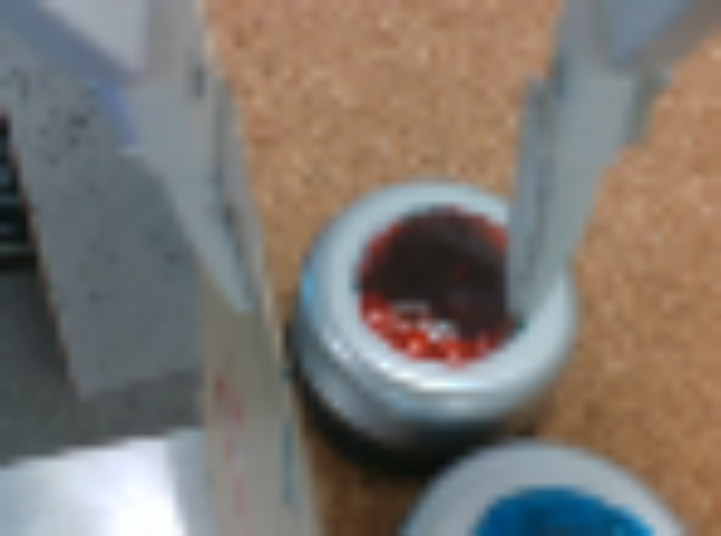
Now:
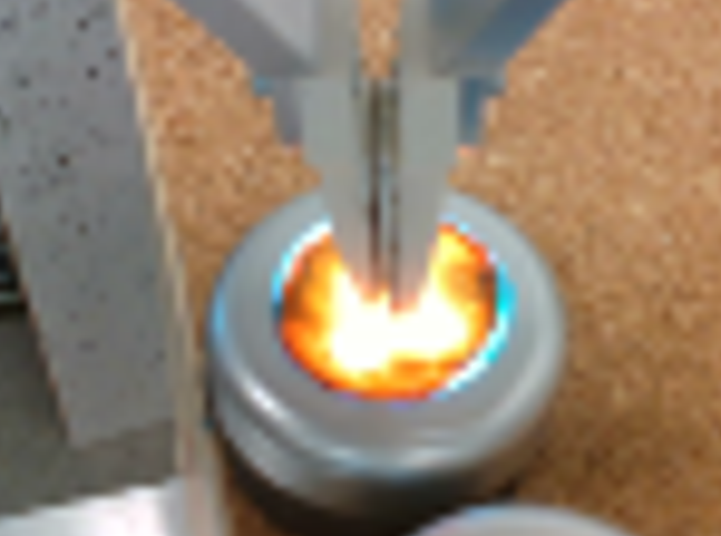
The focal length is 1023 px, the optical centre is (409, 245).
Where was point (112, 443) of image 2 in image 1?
[114, 395]
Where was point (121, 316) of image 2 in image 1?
[129, 274]
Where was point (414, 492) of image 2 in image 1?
[456, 430]
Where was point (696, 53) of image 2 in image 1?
[688, 77]
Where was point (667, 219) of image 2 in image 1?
[658, 220]
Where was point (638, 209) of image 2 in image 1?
[634, 211]
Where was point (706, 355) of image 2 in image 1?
[682, 333]
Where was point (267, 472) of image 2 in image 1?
[343, 412]
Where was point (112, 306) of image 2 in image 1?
[120, 264]
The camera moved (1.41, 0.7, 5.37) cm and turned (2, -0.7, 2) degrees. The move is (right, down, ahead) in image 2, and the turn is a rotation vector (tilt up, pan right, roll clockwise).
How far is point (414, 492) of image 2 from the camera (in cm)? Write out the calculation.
Match in image 1: (456, 430)
Lens distortion: small
Corrected for the turn = (456, 430) rotated by (-2, 0.7, -2) degrees = (476, 465)
Parallax in x = 476 - 414 = 62 px
Pixels from centre = 476 - 409 = 67 px
Depth = (focal length * move right - pixels from centre * move ahead) / parallax = (1023 * 1.41 - 67 * 5.37) / 62 = (1442.43 - 359.79) / 62 = 1082.64 / 62 = 17.5 cm
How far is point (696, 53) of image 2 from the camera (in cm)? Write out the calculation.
Match in image 1: (688, 77)
Lens distortion: small
Corrected for the turn = (688, 77) rotated by (-2, 0.7, -2) degrees = (695, 103)
Parallax in y = 103 - 53 = 50 px
Pixels from centre = 103 - 245 = -142 px
Depth = (focal length * move down - pixels from centre * move ahead) / parallax = (1023 * 0.7 - (-142) * 5.37) / 50 = (716.1 - (-762.54)) / 50 = 1478.64 / 50 = 29.6 cm
